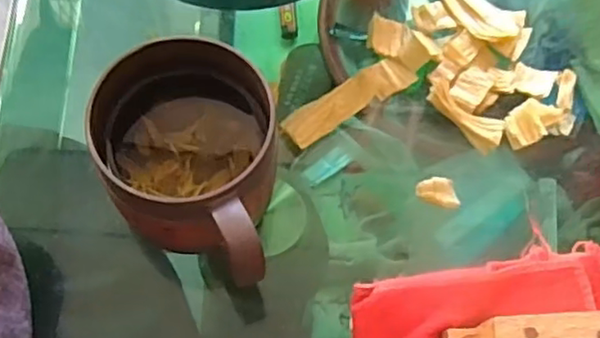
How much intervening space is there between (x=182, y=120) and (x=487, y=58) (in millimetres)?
202

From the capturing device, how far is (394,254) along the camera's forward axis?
2.088ft

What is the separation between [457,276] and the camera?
0.339 m

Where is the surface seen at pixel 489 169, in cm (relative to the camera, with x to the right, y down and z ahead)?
(18.1, 0.4, 62.4)

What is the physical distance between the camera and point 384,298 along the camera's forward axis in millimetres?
325

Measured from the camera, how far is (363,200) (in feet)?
2.262

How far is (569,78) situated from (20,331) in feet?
1.189

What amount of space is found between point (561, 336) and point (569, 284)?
0.096 meters

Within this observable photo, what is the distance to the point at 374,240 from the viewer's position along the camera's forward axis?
0.645 metres

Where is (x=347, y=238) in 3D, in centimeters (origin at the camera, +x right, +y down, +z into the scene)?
(5.0, 7.9, 68.5)

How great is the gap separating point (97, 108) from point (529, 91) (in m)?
0.269

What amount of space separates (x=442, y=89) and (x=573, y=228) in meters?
0.294

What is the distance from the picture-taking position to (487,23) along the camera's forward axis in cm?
43.3

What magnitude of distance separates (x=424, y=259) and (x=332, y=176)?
15.3cm

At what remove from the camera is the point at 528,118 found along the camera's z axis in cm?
40.2

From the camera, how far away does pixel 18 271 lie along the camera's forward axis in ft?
1.030

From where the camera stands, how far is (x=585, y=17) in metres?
0.716

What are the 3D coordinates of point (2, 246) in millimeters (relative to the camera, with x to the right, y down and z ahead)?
(-150, 40, 303)
